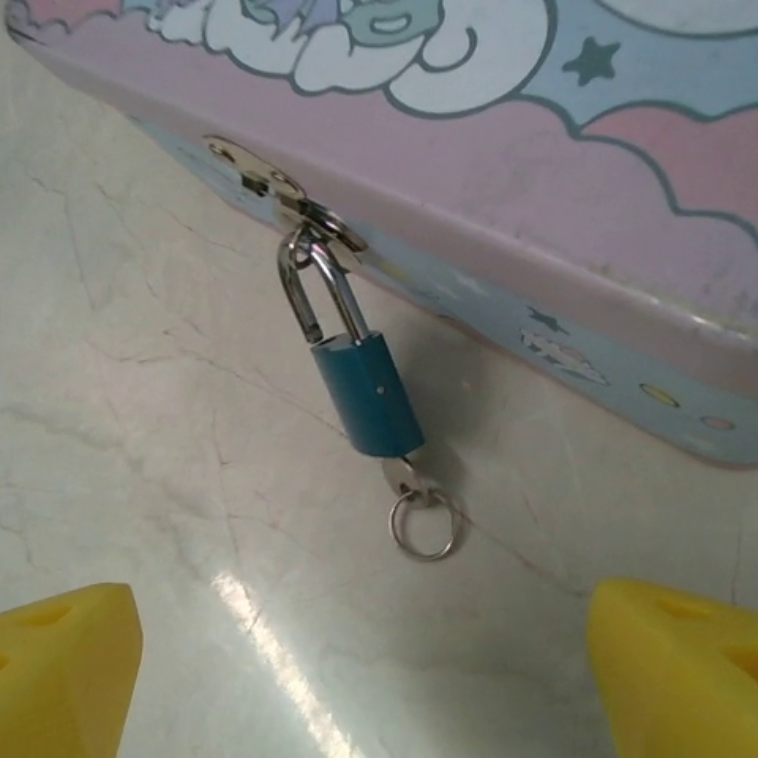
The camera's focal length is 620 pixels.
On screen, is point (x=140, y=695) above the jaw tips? nope
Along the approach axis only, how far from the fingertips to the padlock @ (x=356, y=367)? 1.8in
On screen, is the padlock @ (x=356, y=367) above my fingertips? yep
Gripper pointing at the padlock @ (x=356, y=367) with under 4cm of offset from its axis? yep
